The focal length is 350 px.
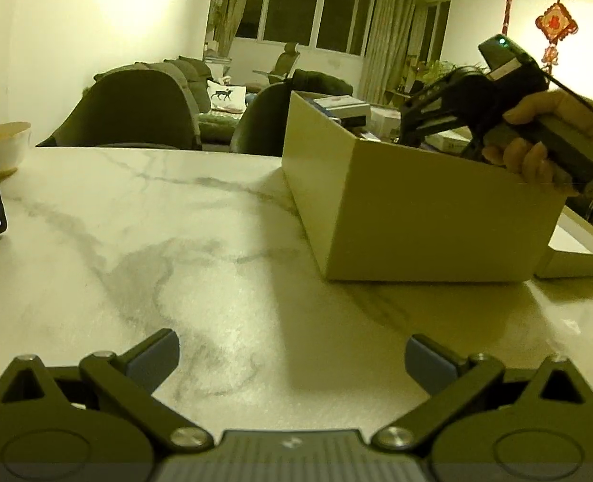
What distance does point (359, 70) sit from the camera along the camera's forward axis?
4.59 meters

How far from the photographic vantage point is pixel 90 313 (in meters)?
0.20

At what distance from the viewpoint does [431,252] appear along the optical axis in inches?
10.50

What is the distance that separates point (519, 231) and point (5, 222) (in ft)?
1.51

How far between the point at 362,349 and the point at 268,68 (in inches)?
189.21

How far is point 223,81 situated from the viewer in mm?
3107

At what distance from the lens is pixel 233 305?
22.8 centimetres

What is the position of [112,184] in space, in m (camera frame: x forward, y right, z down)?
(0.368, -0.212, -0.067)

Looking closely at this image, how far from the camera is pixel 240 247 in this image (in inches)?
11.52

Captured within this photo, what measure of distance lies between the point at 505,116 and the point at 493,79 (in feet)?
0.10

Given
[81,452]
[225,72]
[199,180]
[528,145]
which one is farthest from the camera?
[225,72]

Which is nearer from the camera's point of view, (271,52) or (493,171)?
(493,171)

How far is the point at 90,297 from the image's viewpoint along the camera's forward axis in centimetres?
20.6

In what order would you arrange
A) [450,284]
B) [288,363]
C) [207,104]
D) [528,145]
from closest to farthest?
[288,363] < [528,145] < [450,284] < [207,104]

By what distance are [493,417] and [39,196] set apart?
42.5 centimetres

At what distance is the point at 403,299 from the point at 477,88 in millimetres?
178

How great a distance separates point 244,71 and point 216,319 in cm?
476.0

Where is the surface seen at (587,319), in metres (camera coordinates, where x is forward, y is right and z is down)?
(0.272, 0.307, 0.080)

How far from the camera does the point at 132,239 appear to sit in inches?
10.89

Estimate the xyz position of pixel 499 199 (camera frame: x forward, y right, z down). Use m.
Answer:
(0.248, 0.161, -0.034)

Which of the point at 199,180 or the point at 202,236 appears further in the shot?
the point at 199,180

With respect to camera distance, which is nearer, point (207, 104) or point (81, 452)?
point (81, 452)

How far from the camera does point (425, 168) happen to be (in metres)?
0.23
